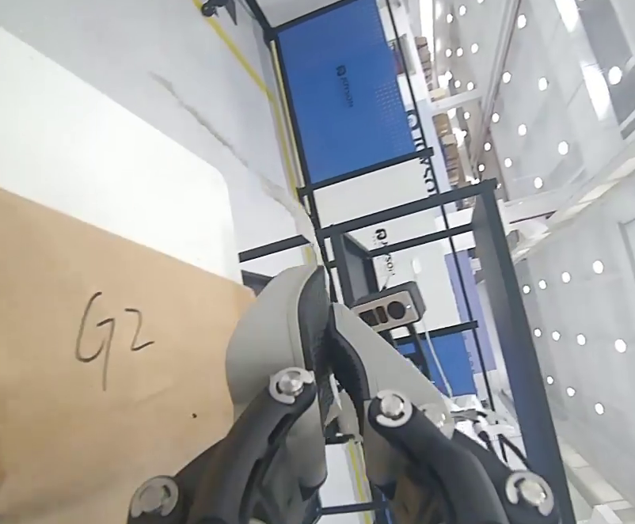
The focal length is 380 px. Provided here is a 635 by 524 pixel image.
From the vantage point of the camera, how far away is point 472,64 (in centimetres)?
536.7

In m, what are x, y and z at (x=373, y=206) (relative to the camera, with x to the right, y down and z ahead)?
(0.452, -0.442, 3.107)

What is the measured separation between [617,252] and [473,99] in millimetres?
2918

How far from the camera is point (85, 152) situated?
0.417 meters

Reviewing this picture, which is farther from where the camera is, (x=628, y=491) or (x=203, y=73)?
(x=628, y=491)

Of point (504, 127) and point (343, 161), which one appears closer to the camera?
point (343, 161)

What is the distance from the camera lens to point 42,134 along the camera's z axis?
1.224 feet

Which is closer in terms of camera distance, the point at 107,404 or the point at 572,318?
the point at 107,404

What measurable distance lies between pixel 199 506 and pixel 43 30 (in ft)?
5.583

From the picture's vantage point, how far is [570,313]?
5.365 metres

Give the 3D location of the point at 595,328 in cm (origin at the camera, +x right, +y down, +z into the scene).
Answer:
(396.3, 91.3, 493.9)

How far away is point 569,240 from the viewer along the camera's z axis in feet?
17.470

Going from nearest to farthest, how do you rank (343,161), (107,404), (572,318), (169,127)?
(107,404) < (169,127) < (343,161) < (572,318)

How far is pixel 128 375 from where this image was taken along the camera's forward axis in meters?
0.189

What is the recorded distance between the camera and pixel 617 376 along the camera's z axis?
4598 millimetres

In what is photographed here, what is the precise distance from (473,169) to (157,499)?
620.8 centimetres

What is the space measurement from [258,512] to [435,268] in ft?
9.705

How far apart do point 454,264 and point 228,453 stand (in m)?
3.015

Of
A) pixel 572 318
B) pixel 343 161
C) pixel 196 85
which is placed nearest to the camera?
pixel 196 85

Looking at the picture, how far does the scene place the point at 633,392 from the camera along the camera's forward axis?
435.2 centimetres

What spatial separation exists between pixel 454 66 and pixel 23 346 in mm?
6280

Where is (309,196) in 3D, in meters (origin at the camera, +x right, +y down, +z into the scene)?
(-0.060, -0.545, 3.300)

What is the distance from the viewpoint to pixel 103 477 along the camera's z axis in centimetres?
15.8
